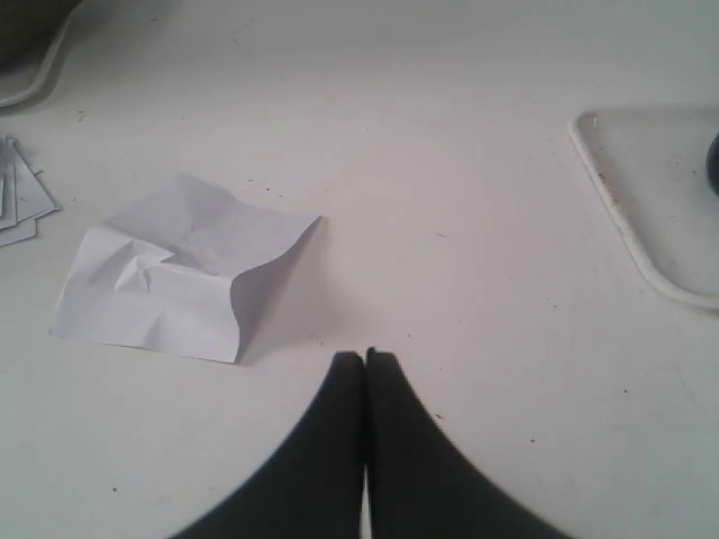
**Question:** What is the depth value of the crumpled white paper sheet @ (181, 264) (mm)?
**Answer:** About 294 mm.

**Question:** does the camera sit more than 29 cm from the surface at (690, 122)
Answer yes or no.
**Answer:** Yes

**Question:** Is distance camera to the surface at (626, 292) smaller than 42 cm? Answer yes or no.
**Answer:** Yes

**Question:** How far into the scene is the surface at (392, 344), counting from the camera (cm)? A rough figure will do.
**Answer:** Its depth is about 28 cm.

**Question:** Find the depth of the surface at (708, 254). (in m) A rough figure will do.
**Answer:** About 0.33 m.

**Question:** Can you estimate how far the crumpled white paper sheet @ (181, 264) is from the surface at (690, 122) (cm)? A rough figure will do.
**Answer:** I get 38 cm.

